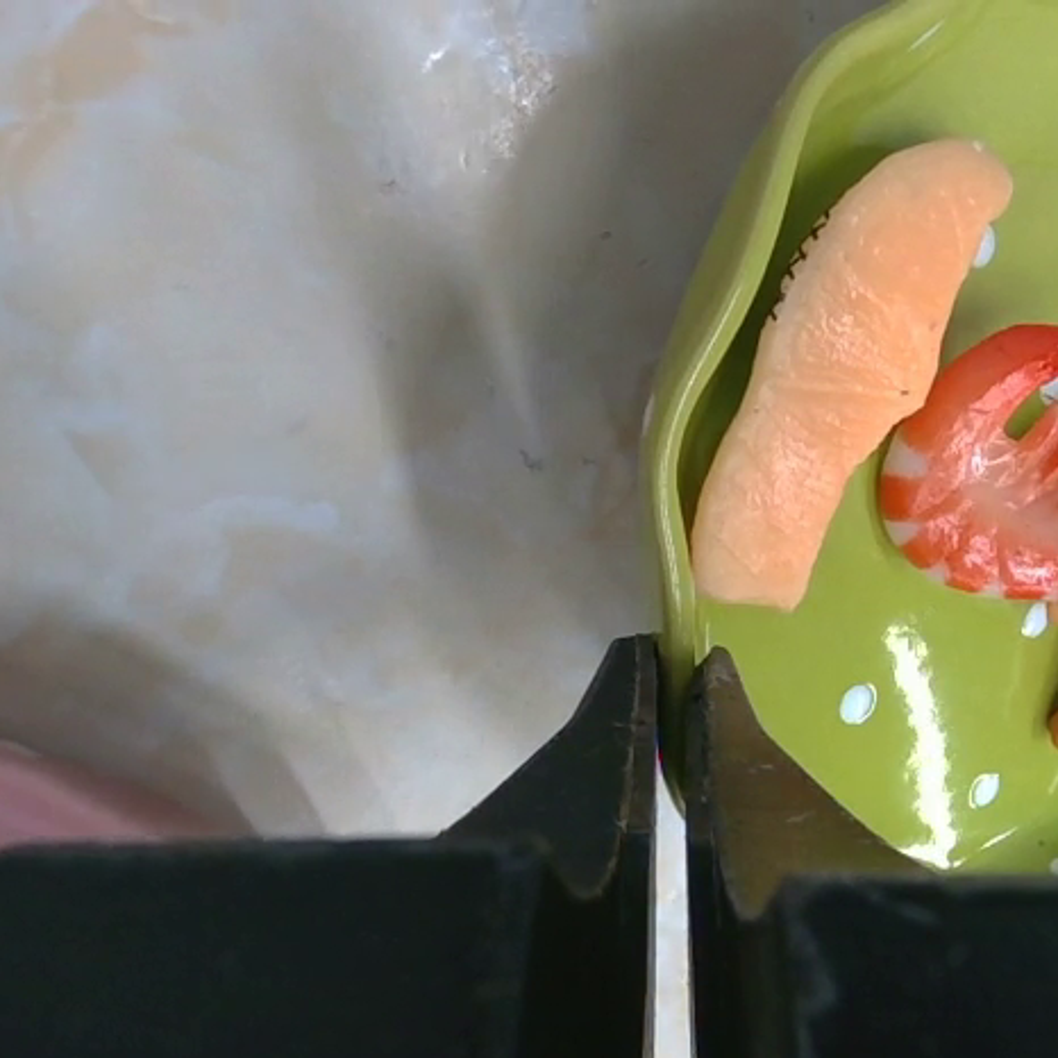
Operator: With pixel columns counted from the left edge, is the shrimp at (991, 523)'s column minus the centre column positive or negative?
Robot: Positive.
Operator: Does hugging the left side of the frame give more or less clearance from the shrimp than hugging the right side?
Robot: More.
